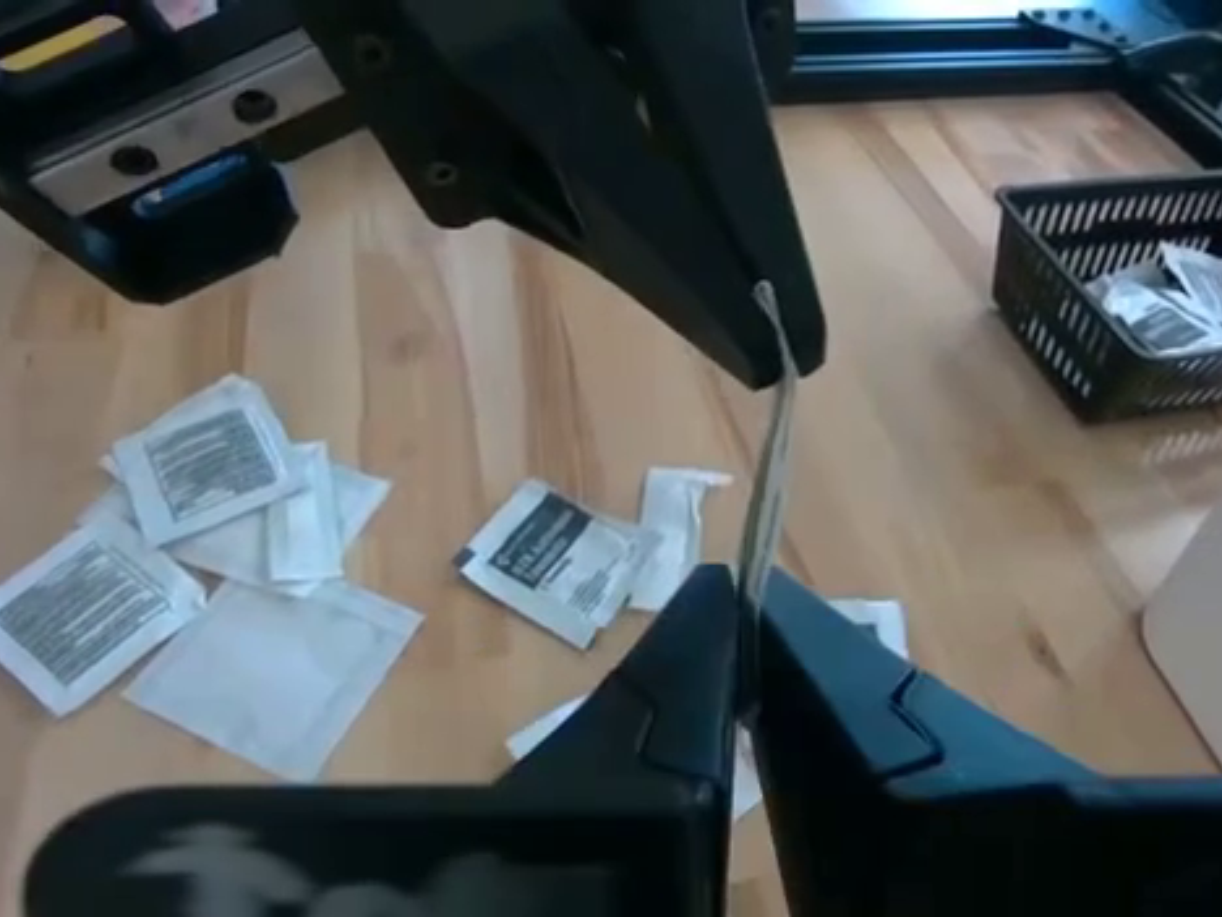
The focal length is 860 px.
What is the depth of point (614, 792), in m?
0.04
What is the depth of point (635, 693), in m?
0.07
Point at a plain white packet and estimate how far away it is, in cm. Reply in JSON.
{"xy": [265, 677], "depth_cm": 25.4}
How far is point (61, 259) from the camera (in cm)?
36.8
